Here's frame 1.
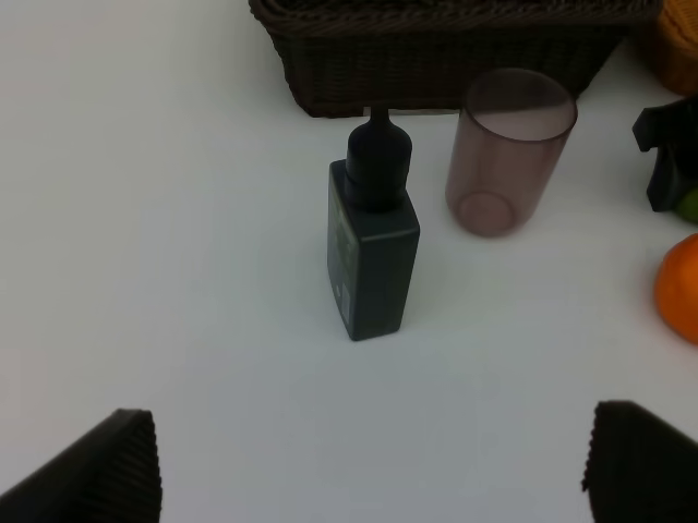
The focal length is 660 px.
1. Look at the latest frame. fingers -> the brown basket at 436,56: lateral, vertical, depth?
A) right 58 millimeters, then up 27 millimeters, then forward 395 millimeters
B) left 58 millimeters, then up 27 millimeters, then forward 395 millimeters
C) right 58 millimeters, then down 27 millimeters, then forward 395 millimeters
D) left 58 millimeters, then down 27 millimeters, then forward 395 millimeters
A
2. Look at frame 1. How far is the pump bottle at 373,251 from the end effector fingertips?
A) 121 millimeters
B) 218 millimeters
B
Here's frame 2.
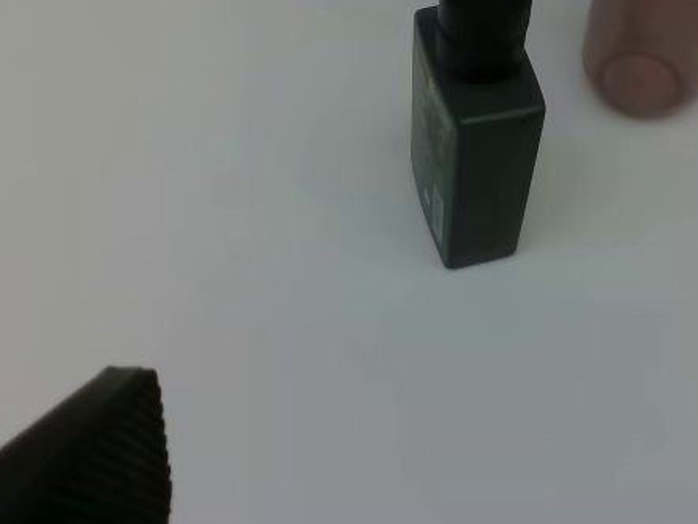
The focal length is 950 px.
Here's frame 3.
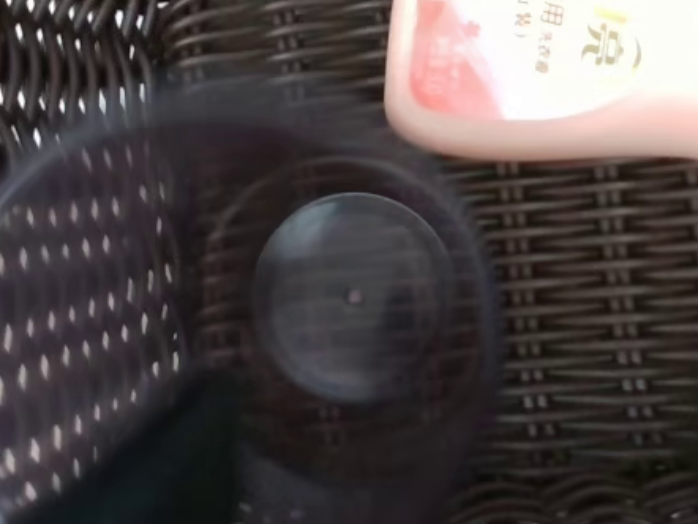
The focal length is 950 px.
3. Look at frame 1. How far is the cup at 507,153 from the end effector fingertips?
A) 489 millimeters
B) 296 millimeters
B
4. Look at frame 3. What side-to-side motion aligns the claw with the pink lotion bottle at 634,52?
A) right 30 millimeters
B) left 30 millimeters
A
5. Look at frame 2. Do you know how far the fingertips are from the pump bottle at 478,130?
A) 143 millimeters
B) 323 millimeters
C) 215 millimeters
C
